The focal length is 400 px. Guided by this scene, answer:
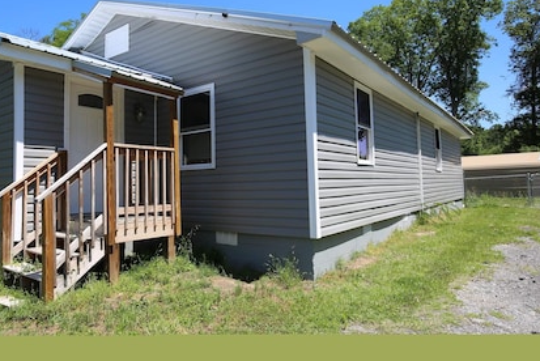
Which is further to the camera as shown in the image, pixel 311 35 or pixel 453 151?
pixel 453 151

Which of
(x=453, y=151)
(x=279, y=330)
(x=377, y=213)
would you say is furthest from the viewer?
(x=453, y=151)

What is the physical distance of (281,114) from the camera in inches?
249

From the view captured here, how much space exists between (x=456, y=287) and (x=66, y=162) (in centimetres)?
608

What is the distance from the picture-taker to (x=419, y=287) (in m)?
5.70

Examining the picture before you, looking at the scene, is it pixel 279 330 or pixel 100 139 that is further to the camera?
pixel 100 139

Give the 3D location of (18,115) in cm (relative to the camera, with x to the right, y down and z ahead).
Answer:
(-397, -102, 588)

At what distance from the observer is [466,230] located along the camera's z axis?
1090cm

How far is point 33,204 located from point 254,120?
12.4 feet

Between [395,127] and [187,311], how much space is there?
7.81 m

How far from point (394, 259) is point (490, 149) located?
47.9 m

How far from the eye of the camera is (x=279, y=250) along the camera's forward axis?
638 centimetres

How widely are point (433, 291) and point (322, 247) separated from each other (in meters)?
1.54

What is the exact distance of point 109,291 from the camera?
504 centimetres

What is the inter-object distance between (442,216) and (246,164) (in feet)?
30.0

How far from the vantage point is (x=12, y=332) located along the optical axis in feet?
12.7

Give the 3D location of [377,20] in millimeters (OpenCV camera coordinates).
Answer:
(8551, -13071, 34081)

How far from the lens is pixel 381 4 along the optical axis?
33.9 m

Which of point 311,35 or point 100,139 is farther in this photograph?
point 100,139

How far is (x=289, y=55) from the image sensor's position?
6.22 meters

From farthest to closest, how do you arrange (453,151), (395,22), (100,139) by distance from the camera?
1. (395,22)
2. (453,151)
3. (100,139)

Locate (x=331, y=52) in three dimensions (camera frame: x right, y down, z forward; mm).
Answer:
(940, -2012, 6507)

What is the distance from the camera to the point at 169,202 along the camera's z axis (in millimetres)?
6696
